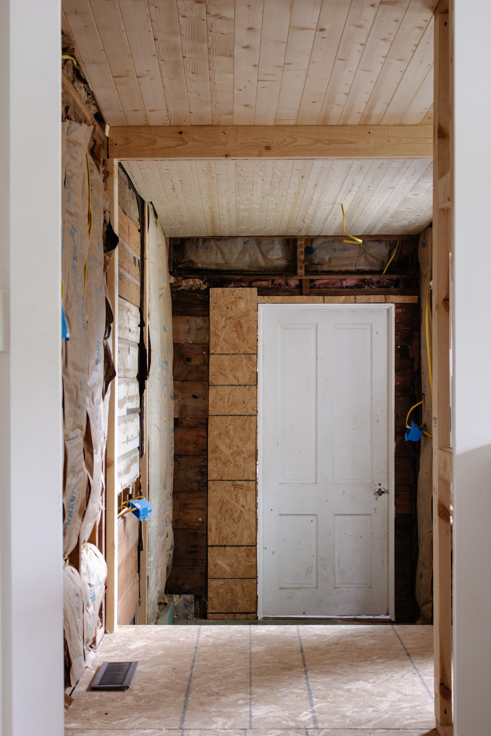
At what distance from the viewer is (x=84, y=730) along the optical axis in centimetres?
150

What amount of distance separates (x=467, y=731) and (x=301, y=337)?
289cm

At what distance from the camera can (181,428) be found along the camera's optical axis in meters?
3.92

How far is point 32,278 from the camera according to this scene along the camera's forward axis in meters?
1.09

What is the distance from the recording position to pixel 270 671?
184cm

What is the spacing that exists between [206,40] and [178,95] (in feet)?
1.12

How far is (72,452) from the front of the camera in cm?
166

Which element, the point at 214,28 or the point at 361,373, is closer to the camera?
the point at 214,28

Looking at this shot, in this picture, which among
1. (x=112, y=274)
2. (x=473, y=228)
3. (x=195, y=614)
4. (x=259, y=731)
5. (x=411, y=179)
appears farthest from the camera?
(x=195, y=614)

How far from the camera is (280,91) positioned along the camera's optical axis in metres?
2.01

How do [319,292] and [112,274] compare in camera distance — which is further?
[319,292]

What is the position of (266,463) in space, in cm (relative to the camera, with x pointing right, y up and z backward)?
(16, -73, -383)

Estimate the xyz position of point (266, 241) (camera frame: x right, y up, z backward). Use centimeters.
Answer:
(17, 101, -400)

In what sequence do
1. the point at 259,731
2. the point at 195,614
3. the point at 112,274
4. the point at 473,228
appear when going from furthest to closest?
the point at 195,614
the point at 112,274
the point at 259,731
the point at 473,228

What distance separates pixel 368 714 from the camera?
62.2 inches

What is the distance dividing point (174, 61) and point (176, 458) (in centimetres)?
278

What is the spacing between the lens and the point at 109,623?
219cm

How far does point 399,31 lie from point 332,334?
2.33 metres

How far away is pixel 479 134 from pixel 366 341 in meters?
2.70

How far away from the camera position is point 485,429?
1.20 meters

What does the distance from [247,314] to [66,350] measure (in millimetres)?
2338

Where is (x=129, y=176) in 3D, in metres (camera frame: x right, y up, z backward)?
(-0.62, 1.03, -2.69)

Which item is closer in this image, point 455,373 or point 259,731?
point 455,373
